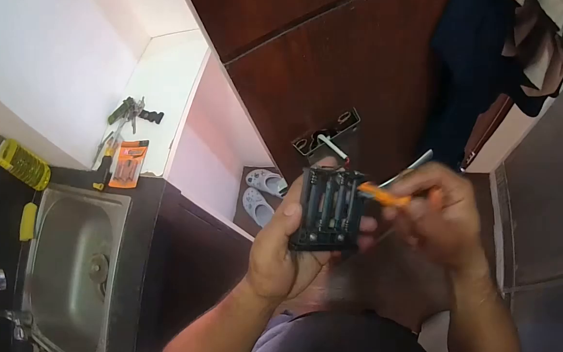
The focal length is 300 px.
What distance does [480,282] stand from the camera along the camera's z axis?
0.780ft

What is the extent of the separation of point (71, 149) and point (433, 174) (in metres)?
0.748

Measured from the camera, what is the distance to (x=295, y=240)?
26.0 cm

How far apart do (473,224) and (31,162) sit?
882 millimetres

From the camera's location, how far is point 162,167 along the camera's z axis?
0.562 meters

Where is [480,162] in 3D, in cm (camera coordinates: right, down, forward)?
(94.0, -4.9, 118.1)

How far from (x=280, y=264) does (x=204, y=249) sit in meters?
0.553

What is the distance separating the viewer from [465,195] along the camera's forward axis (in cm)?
22.1

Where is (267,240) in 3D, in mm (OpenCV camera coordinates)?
(-13, 55, 252)

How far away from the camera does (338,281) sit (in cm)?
117.5

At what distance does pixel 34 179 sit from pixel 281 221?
2.435 feet

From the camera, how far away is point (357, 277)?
1153 millimetres

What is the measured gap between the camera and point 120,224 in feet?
1.776

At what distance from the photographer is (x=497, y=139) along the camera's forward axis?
1.093 metres

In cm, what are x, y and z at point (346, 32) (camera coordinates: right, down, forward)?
(4.9, -11.0, 20.7)

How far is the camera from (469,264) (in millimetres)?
224
